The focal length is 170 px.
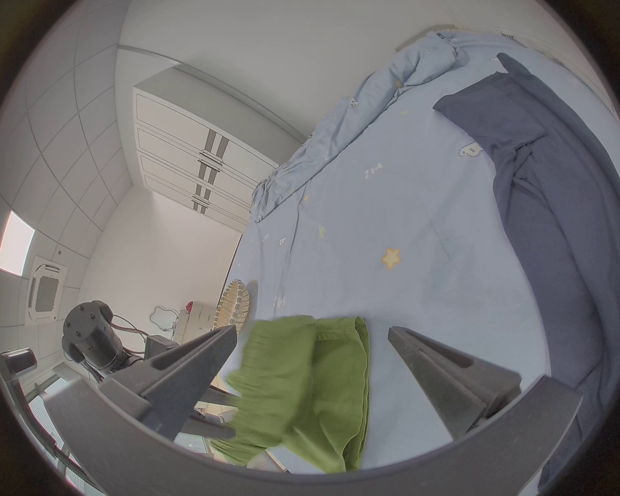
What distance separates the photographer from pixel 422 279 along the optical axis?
0.653 ft

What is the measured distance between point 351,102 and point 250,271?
87.6cm

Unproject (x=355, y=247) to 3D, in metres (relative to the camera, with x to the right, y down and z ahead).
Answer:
(0.094, -0.001, 0.328)

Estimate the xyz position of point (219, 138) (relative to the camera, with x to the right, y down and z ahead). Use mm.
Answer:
(-727, -890, 1102)

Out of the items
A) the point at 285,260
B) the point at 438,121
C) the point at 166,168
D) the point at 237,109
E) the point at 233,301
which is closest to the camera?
the point at 438,121

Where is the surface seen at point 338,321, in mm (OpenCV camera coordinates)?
(48, 119, 255)

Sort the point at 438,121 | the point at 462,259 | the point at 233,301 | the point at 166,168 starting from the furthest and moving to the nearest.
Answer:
the point at 166,168, the point at 233,301, the point at 438,121, the point at 462,259

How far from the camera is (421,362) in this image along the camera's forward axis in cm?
5.4

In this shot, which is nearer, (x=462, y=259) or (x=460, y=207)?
(x=462, y=259)

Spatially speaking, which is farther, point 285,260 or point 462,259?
point 285,260

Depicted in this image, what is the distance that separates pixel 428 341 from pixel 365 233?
0.275 meters

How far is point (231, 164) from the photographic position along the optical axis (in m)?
1.345

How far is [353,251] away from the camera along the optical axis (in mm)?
327

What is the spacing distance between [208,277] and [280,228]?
3070mm

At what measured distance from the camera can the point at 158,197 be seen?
2.395m

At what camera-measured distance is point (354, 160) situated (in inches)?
18.15

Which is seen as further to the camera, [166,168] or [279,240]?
[166,168]

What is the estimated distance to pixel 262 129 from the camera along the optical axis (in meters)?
1.283

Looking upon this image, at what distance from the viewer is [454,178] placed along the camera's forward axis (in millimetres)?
202

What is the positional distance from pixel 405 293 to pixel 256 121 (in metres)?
1.720

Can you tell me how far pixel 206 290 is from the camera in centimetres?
300.0

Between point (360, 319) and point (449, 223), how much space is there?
192 mm

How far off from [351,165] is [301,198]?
0.257 meters
